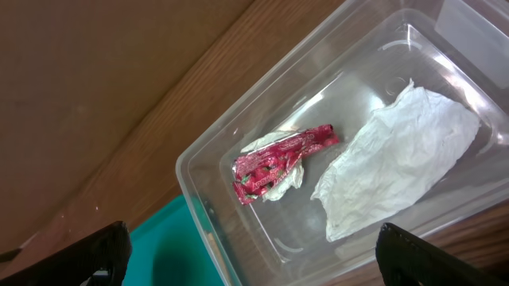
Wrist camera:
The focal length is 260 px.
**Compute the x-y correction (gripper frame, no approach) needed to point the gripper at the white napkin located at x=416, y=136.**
Right: 167 millimeters / down: 32 millimeters.

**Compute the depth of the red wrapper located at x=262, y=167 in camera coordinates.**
315 millimeters.

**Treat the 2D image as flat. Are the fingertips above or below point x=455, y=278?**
Above.

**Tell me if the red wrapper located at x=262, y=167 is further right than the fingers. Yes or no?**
Yes.

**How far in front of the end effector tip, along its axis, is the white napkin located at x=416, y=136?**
171 millimeters.

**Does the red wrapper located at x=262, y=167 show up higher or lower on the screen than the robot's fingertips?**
Higher.

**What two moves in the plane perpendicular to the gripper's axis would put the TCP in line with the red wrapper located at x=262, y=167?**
Right: 12 millimeters / down: 87 millimeters.

